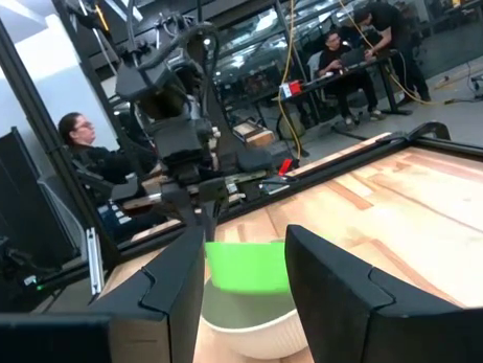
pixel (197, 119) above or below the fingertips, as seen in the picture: Above.
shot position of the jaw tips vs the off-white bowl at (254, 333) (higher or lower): Higher.
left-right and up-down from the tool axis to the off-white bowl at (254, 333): Right: 1.8 cm, then down: 15.6 cm.
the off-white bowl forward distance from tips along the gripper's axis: 12.6 cm.
